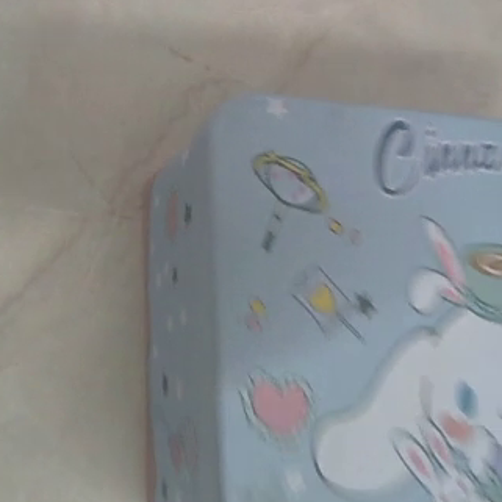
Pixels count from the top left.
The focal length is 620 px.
Estimate the distance between the fingertips and the cartoon-dog tin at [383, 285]. 0.079 m
